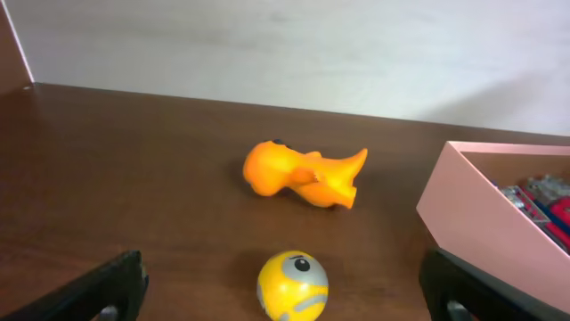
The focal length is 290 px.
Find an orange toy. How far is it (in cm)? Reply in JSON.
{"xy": [317, 176], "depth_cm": 32.5}
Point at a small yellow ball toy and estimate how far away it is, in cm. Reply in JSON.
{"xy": [291, 280], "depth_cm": 21.2}
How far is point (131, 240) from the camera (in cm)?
29.6
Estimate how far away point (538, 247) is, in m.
0.215
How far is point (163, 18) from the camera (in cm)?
53.6
